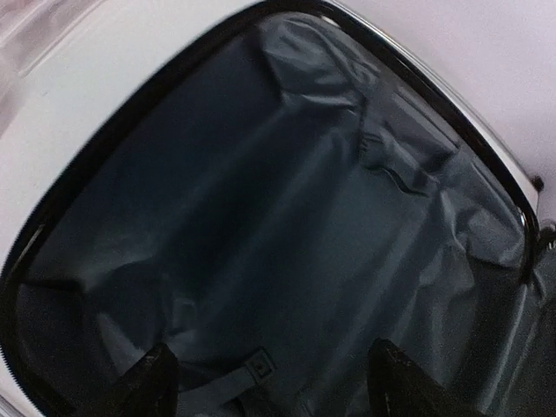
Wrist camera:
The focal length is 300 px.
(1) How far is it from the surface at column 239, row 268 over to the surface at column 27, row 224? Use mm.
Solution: Around 184 mm, point to point.
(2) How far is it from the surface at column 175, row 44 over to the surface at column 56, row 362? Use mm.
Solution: Around 359 mm, point to point.
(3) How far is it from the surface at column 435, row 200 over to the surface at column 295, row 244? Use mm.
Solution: Around 193 mm, point to point.
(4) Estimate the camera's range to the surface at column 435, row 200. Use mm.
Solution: The surface at column 435, row 200 sits about 336 mm away.
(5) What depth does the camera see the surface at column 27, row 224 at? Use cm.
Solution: It's 15.0 cm away.
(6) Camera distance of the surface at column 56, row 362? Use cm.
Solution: That's 15.9 cm.
